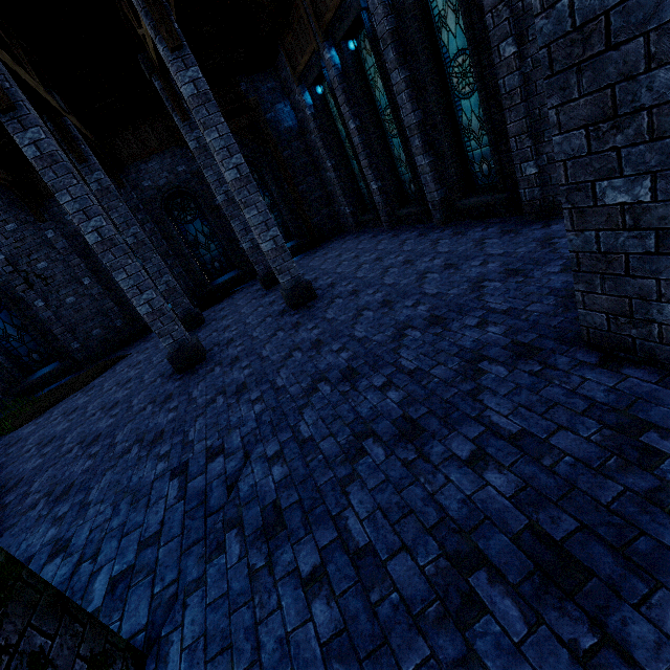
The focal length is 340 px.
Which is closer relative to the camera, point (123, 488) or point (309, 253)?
point (123, 488)

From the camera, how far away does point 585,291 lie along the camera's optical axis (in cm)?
292

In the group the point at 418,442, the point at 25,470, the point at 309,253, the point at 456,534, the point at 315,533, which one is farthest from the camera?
the point at 309,253

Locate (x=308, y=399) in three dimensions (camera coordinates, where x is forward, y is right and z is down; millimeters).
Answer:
(4484, -357, 862)

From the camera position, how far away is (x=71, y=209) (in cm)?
638

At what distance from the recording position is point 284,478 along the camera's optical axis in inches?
133

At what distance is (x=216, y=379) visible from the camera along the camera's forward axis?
6.53 metres

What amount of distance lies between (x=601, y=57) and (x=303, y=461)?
386 cm

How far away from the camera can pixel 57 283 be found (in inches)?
506

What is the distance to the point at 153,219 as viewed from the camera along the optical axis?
1341 cm

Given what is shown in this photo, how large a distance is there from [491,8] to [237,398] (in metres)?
7.55

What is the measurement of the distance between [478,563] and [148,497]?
3.85 meters

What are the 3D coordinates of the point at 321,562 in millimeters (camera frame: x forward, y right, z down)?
(2463, -96, 1674)

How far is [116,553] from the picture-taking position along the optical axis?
3498 millimetres

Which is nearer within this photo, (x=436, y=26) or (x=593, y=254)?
(x=593, y=254)

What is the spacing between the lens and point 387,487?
278 cm

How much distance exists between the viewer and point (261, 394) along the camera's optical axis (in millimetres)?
5191

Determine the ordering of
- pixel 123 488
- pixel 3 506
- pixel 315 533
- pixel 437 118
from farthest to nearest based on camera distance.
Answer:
pixel 437 118, pixel 3 506, pixel 123 488, pixel 315 533

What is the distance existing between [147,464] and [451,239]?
7.53 metres

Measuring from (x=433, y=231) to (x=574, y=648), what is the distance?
889cm

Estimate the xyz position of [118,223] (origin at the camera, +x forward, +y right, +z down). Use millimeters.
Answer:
(9984, -6443, -3323)

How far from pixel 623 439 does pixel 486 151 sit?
722cm

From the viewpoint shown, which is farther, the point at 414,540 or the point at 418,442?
the point at 418,442
